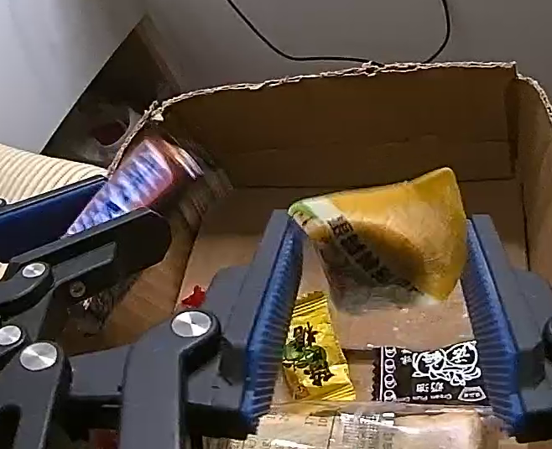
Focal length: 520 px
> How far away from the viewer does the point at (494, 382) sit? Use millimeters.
81 millimeters
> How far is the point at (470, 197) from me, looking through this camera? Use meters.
0.209 meters
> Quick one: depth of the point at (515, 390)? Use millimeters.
73 millimeters
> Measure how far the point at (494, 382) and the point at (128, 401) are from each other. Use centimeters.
5.9 centimeters
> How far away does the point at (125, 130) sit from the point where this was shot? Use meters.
0.739 meters
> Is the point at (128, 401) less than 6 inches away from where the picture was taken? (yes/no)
yes
